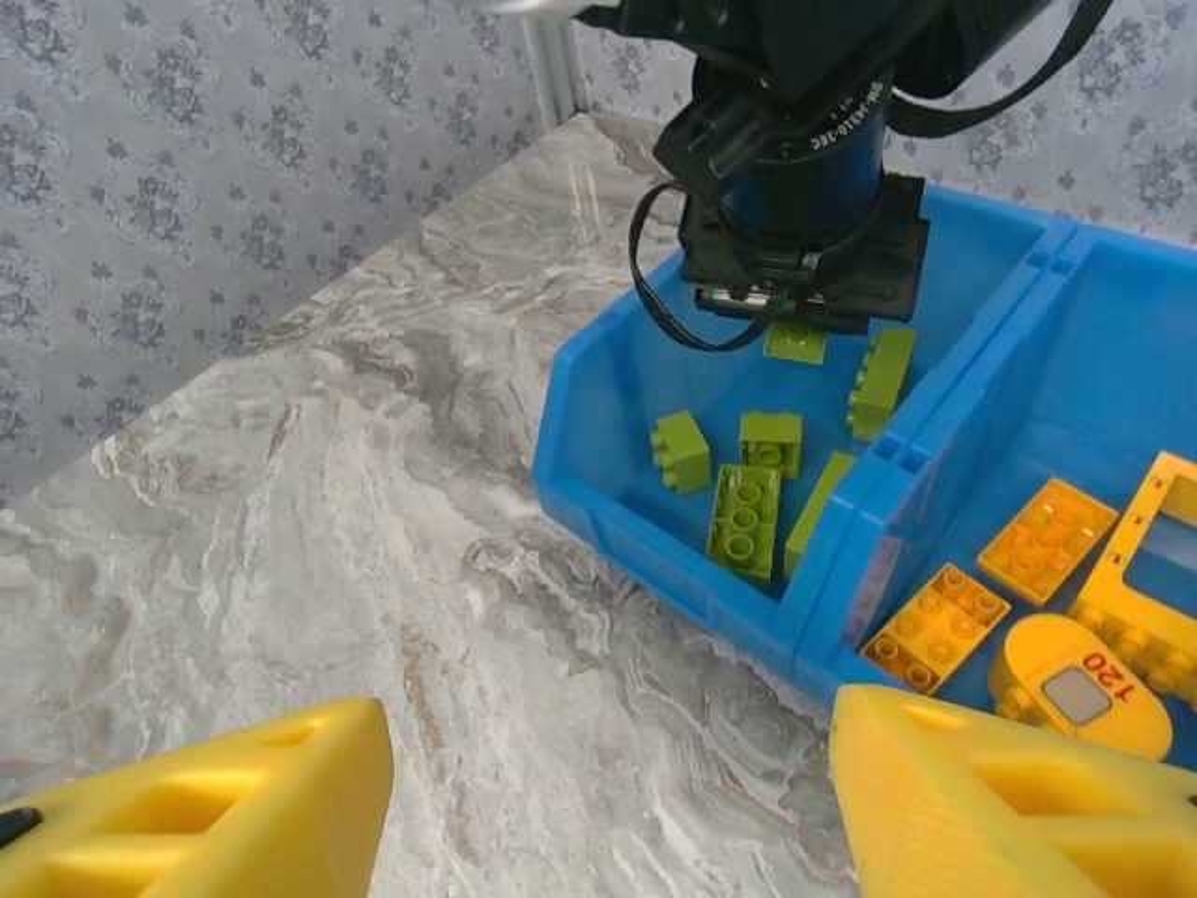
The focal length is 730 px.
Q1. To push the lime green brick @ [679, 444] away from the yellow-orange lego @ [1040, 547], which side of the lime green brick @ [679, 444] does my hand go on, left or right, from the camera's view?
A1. Right.

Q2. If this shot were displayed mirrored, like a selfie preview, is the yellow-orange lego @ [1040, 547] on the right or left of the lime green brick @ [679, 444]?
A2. Left.

